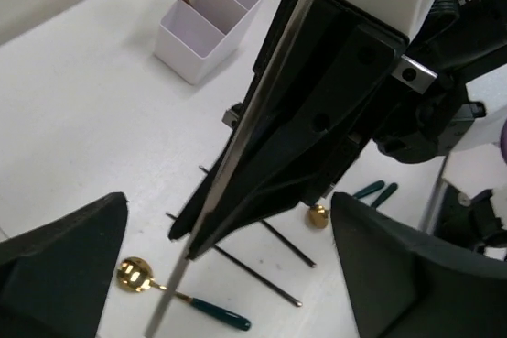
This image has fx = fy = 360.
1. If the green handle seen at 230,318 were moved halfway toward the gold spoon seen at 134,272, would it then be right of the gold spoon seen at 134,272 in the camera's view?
Yes.
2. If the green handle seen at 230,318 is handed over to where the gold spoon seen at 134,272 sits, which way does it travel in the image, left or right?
Left.
